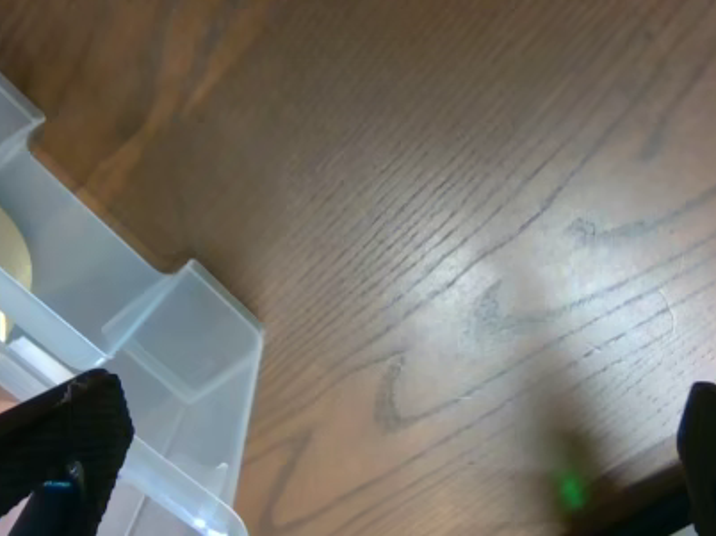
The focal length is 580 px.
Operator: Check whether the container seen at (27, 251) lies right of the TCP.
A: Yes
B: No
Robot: B
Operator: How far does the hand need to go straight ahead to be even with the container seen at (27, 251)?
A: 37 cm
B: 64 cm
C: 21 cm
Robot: C
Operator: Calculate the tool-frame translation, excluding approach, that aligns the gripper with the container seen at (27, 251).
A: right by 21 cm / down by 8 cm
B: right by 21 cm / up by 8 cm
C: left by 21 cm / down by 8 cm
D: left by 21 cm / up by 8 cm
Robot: C
